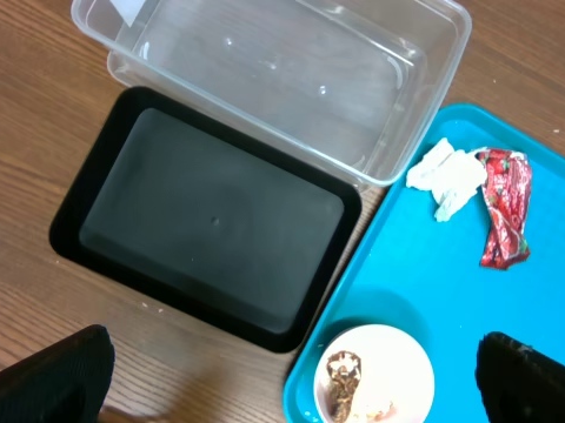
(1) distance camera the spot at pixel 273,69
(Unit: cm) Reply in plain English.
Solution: Looking through the camera, the spot at pixel 273,69 is about 43.1 centimetres away.
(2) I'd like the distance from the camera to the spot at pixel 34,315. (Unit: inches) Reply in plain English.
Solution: In camera coordinates, the spot at pixel 34,315 has a depth of 15.9 inches.
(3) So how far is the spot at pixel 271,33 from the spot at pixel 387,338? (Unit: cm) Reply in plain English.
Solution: The estimated distance from the spot at pixel 387,338 to the spot at pixel 271,33 is 35.8 centimetres.
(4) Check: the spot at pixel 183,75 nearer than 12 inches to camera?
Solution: No.
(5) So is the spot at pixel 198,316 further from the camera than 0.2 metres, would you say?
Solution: Yes.
